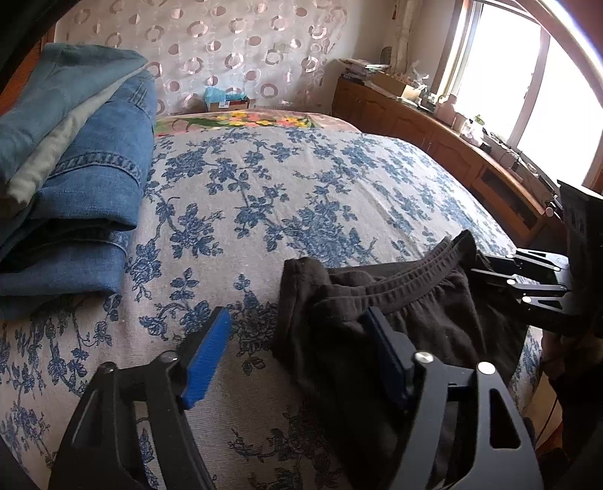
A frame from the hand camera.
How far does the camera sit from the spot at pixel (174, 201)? Around 17.9 centimetres
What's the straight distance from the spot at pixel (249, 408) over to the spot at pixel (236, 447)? Around 2.3 centimetres
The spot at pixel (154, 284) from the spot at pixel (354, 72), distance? Around 220.1 centimetres
